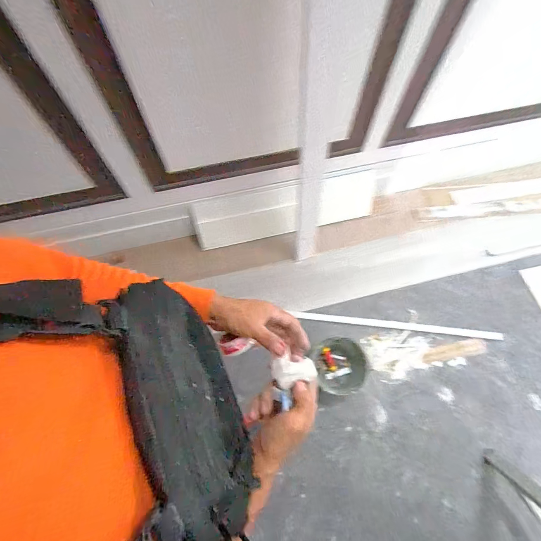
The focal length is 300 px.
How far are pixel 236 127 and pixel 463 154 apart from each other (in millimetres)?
1268

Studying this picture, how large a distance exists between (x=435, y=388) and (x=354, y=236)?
2.759 feet

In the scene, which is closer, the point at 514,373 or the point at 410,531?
the point at 410,531

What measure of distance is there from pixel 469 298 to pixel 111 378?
5.595 ft

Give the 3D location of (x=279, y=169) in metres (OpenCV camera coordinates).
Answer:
(0.044, -0.473, 1.390)

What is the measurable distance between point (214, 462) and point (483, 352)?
1.566m

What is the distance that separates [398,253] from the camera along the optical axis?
5.341ft

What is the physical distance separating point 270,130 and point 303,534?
1.568 m

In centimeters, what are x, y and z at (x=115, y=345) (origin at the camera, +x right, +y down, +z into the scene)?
(-13.4, 6.5, 25.5)

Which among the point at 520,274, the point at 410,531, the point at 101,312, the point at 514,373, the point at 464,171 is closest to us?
the point at 101,312

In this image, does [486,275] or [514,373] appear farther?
[486,275]

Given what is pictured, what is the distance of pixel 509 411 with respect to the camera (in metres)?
1.316

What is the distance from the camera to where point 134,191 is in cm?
126.2

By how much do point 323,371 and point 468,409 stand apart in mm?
657

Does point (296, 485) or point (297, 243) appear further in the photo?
point (297, 243)

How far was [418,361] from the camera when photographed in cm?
139.2

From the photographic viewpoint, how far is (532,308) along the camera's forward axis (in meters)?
1.492

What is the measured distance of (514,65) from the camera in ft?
4.085

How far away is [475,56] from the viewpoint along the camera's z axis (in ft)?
3.889

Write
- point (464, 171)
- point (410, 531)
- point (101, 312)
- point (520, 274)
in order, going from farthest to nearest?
point (464, 171) → point (520, 274) → point (410, 531) → point (101, 312)

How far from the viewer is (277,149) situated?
126.6 cm

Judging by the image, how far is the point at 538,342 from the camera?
141.8 cm

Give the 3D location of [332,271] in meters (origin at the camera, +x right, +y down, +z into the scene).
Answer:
(0.332, 0.006, 1.590)
